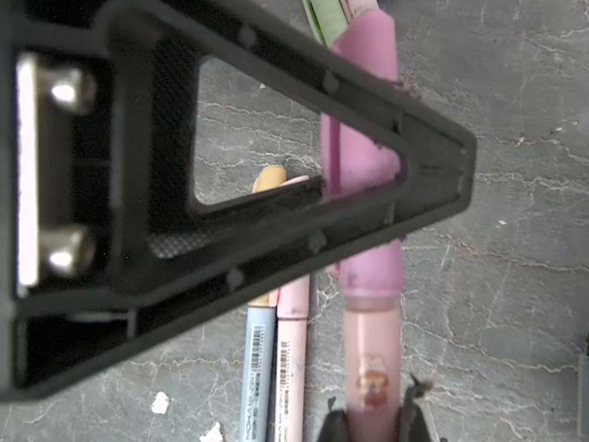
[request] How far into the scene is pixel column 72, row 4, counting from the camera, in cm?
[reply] Roughly 7 cm from the viewpoint.
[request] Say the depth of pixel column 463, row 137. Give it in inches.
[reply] About 3 in.
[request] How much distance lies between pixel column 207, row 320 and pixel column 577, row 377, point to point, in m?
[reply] Around 0.15 m, point to point.
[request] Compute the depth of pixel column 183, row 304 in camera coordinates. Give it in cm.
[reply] Approximately 8 cm.
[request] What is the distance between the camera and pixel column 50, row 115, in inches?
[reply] About 3 in from the camera.
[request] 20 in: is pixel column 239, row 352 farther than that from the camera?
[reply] No
